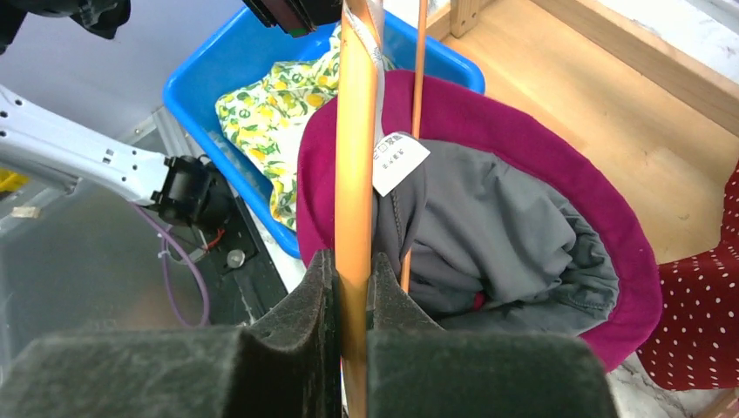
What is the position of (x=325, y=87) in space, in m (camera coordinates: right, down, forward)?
(-0.059, -0.159, 0.485)

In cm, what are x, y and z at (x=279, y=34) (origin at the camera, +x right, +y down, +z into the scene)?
(-15.2, -29.2, 62.1)

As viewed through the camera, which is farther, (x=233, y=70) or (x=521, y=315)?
(x=233, y=70)

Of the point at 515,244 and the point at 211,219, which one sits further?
the point at 211,219

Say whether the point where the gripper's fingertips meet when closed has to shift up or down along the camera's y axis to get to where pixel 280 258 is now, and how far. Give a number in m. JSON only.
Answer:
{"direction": "down", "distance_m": 0.052}

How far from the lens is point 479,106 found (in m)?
0.217

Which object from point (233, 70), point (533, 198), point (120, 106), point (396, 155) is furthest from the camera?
point (120, 106)

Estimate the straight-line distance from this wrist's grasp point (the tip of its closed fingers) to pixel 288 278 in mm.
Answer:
427

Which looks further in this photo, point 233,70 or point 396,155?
point 233,70

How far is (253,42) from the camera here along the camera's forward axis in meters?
0.605

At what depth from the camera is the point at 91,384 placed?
31mm

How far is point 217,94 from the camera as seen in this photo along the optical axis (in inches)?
24.47

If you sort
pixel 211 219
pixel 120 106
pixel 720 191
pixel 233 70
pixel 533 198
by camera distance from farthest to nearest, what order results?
pixel 120 106 → pixel 233 70 → pixel 211 219 → pixel 720 191 → pixel 533 198

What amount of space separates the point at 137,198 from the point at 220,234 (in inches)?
5.95

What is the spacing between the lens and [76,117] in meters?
0.665

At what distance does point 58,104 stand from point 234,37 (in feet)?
1.093

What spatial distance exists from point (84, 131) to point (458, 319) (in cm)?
43.5

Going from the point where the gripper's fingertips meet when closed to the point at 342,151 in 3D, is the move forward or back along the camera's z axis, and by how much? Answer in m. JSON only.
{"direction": "back", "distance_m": 0.037}

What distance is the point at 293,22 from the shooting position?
5.35 inches

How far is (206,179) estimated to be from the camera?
520mm

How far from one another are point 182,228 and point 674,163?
71.3 centimetres

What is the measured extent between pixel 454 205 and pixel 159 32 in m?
0.637

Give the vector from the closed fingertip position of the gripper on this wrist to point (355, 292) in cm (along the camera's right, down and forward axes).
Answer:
(0.1, 0.2, -5.0)

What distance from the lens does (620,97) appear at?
506 mm

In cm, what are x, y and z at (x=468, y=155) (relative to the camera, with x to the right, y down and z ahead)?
(5.7, -3.3, 22.2)

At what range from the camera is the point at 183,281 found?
59.6 centimetres

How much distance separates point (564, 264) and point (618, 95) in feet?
1.332
